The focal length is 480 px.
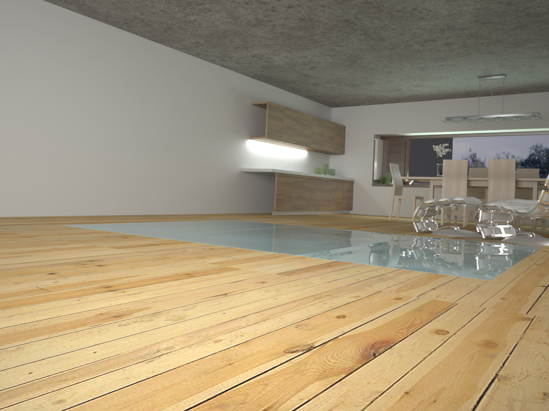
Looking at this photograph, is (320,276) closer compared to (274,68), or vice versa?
(320,276)

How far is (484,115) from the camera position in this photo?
7765 mm

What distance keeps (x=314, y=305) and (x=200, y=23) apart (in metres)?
5.05

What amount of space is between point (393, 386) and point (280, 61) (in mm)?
6907

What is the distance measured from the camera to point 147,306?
1495mm

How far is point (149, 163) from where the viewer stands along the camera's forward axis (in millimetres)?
6711

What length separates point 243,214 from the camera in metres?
8.15

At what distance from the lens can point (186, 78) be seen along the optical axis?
23.8 ft

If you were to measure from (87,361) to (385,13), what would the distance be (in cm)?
517

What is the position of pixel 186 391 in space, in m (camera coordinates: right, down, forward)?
(-0.16, 0.37, 0.88)

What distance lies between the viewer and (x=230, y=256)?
2768 millimetres

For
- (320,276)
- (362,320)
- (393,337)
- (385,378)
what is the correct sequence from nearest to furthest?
(385,378)
(393,337)
(362,320)
(320,276)

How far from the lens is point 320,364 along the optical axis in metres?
1.05

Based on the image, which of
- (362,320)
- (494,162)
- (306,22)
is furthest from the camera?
(494,162)

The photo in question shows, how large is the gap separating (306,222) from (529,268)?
3789mm

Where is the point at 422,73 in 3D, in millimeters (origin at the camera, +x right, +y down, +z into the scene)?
(2424, -1928, 7772)

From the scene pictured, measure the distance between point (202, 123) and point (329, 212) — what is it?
3.69m

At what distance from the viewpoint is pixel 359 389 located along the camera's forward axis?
0.92 meters

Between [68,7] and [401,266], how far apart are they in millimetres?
4961

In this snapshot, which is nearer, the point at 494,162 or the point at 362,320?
the point at 362,320

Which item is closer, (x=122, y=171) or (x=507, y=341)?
(x=507, y=341)

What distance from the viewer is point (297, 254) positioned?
117 inches

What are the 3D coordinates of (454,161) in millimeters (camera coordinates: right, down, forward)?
(2745, -448, 7230)
